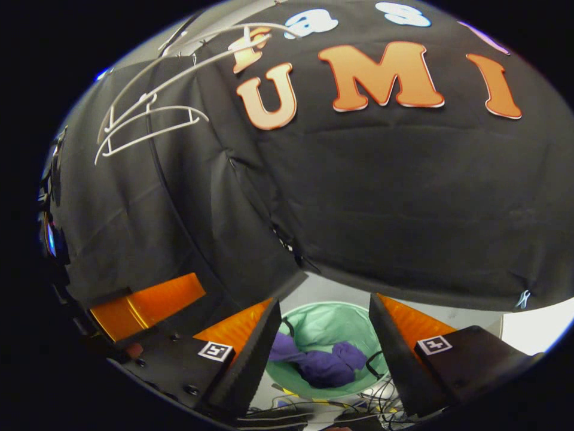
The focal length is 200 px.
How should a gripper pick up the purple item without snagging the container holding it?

Pinch a raised fold and lift straight up.

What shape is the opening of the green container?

The opening of the green container is round.

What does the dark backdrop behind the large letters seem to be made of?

It seems to be made of black fabric.

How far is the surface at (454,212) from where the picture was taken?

0.450 meters.

